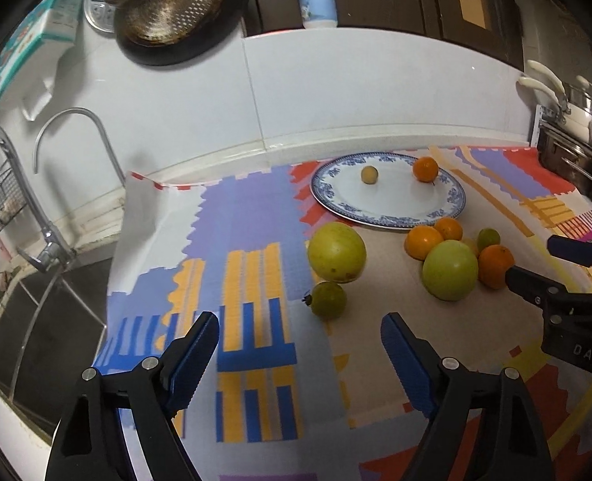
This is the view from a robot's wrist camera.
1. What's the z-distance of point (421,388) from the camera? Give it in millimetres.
About 61 millimetres from the camera.
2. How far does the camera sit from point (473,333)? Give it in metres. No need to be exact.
About 0.14 metres from the camera.
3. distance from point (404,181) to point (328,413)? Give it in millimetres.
316 millimetres or so.
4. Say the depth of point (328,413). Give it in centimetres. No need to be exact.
About 12 centimetres from the camera.
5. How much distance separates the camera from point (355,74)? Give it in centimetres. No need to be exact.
Estimated at 32 centimetres.
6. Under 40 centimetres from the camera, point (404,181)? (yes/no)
yes
